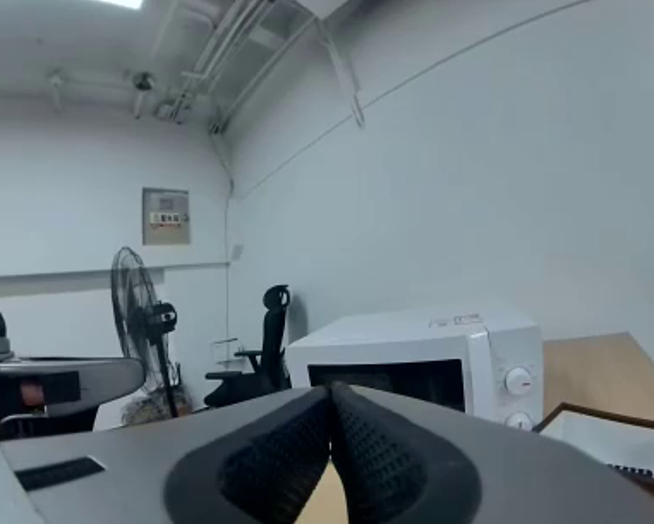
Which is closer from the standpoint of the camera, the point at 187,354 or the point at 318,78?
the point at 318,78

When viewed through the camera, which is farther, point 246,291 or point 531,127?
point 246,291

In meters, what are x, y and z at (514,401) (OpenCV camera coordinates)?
(0.307, 0.231, 0.348)

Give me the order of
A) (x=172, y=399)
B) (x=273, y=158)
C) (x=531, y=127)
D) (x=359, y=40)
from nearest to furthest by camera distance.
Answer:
1. (x=531, y=127)
2. (x=172, y=399)
3. (x=359, y=40)
4. (x=273, y=158)

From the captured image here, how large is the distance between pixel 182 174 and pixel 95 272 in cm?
138.5

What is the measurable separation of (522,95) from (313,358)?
4.693 ft

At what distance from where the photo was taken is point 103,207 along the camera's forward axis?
6.734 ft

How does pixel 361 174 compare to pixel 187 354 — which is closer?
pixel 361 174

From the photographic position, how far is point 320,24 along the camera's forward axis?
5.560 ft

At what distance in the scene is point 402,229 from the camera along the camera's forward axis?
1.46m

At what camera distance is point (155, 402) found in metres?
1.96

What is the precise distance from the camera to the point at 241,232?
9.180 ft

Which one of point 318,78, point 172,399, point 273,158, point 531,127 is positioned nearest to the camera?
point 531,127

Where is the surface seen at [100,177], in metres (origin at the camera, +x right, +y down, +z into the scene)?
(-2.237, -0.819, 2.036)

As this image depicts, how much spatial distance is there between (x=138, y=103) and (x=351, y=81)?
221.1 cm

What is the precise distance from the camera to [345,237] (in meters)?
1.77

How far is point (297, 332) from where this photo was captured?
218.1 centimetres

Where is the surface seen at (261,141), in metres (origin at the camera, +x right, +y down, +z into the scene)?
(-0.667, -1.225, 2.481)

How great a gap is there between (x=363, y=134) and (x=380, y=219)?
0.59 metres

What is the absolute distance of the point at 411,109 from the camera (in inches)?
53.77

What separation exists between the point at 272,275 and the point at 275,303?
1.772ft

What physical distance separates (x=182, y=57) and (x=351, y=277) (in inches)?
98.75

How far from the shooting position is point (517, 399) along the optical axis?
1.133 feet
